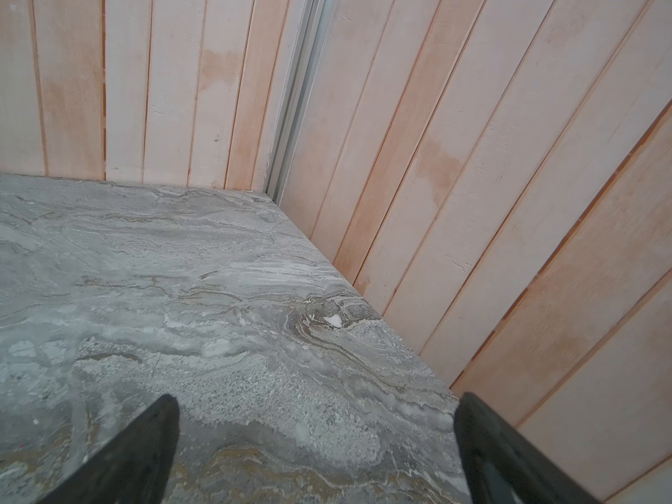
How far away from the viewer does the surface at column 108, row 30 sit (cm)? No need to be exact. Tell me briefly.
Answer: 33 centimeters.
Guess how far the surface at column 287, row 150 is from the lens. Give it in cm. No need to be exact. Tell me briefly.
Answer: About 52 centimeters from the camera.
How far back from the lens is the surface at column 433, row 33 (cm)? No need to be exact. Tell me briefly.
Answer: That's 33 centimeters.
